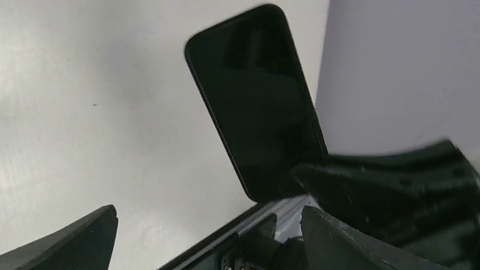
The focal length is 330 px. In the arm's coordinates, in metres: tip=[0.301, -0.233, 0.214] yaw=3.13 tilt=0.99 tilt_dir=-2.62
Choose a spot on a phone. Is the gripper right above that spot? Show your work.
Phone: pixel (242, 59)
Going straight down, the gripper lands at: (9, 128)
Offset right in the image ≈ 0.103 m
Offset up in the image ≈ 0.052 m
Image right, in the arm's axes = (cos(yaw), sin(yaw)) = (cos(3.13), sin(3.13)) = (-1.000, 0.012)
Image up, in the arm's axes = (-sin(yaw), cos(yaw)) = (-0.012, -1.000)
Move = offset right * image right + offset up * image up = 0.103 * (-1.000, 0.012) + 0.052 * (-0.012, -1.000) = (-0.104, -0.051) m
New position = tip + move = (0.301, -0.233) + (-0.104, -0.051) = (0.197, -0.284) m
Length of the move = sqrt((-0.104)^2 + (-0.051)^2) = 0.116 m
Lined up (within 0.02 m)? 0.116 >= 0.02, so no
